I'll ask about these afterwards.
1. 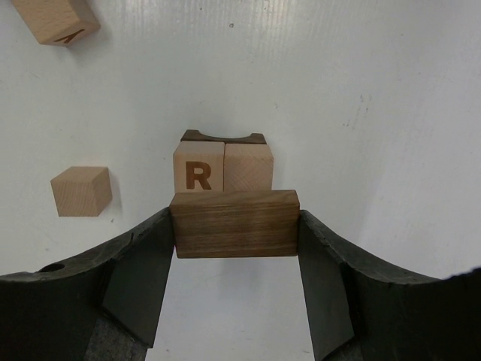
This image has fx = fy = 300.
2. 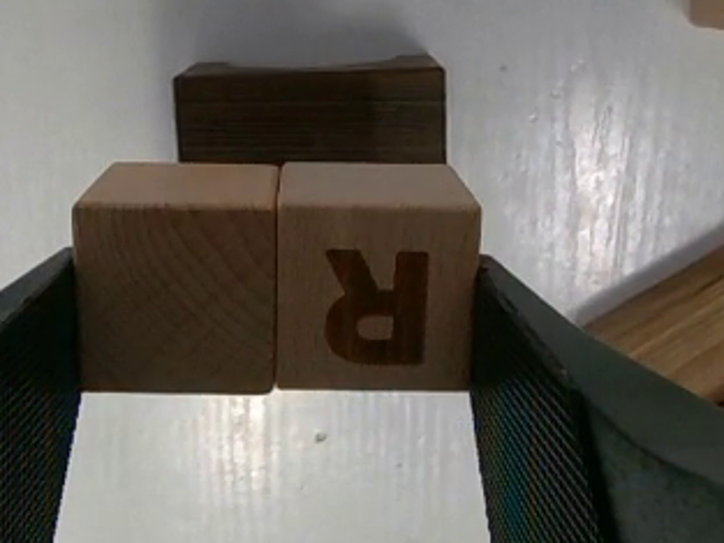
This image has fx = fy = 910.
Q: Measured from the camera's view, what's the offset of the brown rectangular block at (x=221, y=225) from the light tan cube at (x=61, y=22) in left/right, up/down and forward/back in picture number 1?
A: 97 millimeters to the right, 113 millimeters down, 33 millimeters back
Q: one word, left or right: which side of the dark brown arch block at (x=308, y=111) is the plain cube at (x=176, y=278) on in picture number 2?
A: left
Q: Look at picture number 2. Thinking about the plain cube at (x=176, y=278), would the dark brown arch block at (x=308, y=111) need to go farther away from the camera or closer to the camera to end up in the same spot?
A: closer
